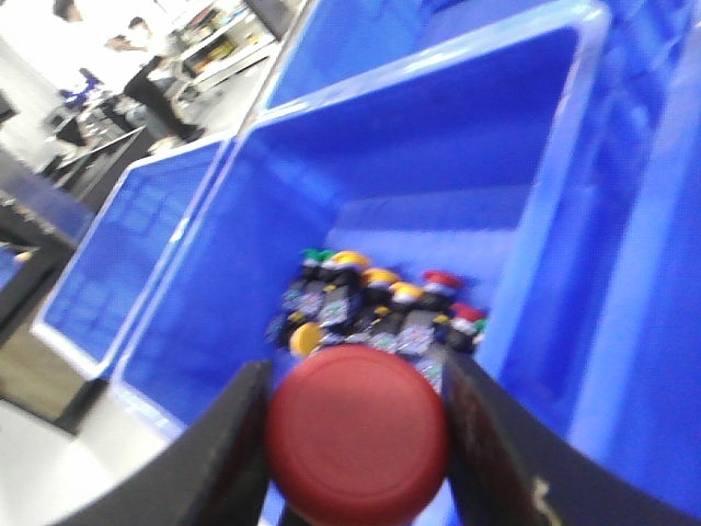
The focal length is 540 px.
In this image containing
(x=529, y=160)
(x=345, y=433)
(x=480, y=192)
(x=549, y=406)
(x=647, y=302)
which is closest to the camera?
(x=345, y=433)

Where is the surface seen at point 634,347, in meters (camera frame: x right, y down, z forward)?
(0.109, 0.037, 0.207)

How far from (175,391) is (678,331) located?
0.480 meters

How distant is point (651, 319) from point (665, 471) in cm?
6.4

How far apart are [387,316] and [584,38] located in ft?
0.951

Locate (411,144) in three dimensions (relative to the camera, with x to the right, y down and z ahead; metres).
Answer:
(0.061, -0.101, 0.509)

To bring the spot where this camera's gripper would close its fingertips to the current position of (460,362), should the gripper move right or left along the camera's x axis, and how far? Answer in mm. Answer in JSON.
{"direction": "right", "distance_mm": 20}

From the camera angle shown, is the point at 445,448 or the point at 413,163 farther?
the point at 413,163

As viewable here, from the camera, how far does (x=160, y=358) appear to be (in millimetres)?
560

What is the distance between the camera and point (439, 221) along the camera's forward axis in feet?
1.836

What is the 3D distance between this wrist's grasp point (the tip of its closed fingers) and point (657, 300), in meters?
0.154

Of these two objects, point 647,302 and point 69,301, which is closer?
point 647,302

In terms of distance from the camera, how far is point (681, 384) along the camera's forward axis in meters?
0.226

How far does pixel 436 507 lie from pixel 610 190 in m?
0.188

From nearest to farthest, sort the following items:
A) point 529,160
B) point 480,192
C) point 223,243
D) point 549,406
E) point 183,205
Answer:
point 549,406 < point 529,160 < point 480,192 < point 223,243 < point 183,205

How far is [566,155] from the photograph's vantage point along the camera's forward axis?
27.2cm

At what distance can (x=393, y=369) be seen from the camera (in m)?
0.103

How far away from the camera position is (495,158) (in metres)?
0.475

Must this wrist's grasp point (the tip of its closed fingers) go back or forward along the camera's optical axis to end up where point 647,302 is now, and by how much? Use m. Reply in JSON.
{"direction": "forward", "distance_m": 0.095}

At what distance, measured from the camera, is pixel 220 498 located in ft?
0.239

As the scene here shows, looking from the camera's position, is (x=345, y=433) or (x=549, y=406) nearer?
(x=345, y=433)

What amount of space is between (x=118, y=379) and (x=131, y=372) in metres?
0.016

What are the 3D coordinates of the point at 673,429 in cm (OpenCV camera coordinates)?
(13.3, 7.3, 22.2)

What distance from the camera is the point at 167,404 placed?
1.834ft

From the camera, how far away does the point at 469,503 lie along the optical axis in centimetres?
9.5

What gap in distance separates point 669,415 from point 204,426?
207 mm

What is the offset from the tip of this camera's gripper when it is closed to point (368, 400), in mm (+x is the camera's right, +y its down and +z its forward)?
(1, -5, -18)
